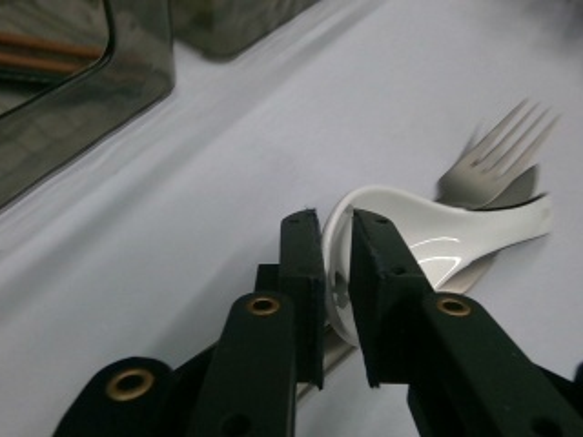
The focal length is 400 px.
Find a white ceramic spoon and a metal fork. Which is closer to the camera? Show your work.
White ceramic spoon: at (450, 235), depth: about 14.4 cm
Metal fork: at (492, 162), depth: about 19.2 cm
Compare the depths: 14.4 < 19.2
Closer to the camera: white ceramic spoon
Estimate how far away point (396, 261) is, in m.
0.082
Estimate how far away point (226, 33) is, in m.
0.191
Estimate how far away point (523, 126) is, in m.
0.216
